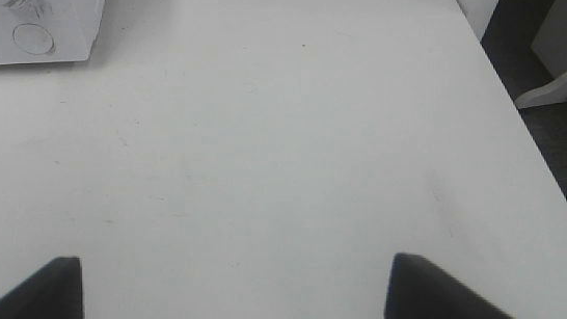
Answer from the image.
Planning a pinch grasp on the round button at (x=32, y=37): how wide is it in millimetres? A rough figure will do. Digits only.
36
Estimate depth: the round button at (x=32, y=37). Use millimetres. A rough figure will do. Digits only.
489
